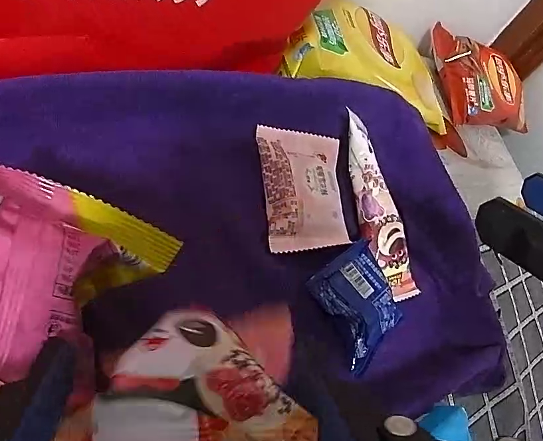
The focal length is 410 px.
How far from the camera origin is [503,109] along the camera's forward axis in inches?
17.82

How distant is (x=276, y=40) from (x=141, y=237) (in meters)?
0.15

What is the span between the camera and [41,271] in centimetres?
10.2

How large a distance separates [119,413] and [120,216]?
70 millimetres

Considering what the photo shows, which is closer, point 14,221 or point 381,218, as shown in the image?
point 14,221

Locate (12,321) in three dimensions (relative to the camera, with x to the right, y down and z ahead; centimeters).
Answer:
(-7.3, 2.9, 9.7)

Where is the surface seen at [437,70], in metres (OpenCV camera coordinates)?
(0.211, -0.181, 0.448)

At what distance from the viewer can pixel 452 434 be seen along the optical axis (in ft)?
0.53

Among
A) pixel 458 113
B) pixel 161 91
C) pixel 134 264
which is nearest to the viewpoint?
pixel 134 264

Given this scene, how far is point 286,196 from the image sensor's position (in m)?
0.23

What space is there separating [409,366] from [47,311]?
0.20 metres

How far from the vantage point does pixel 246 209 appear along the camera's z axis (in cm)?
22.5

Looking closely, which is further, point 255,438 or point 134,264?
point 134,264

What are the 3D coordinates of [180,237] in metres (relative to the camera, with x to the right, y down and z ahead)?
(-0.046, 0.008, 0.201)

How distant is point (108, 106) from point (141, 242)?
0.09 m

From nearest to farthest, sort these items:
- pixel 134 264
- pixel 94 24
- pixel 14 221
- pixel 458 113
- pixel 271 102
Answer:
1. pixel 14 221
2. pixel 134 264
3. pixel 94 24
4. pixel 271 102
5. pixel 458 113

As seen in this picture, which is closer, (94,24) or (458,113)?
(94,24)

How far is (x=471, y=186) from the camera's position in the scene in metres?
0.37

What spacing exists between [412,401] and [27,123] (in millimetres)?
243

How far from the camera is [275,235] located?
0.724 ft

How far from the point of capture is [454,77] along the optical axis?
1.368 feet

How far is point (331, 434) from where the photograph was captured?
8.5 centimetres

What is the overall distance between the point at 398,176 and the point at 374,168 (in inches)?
1.48
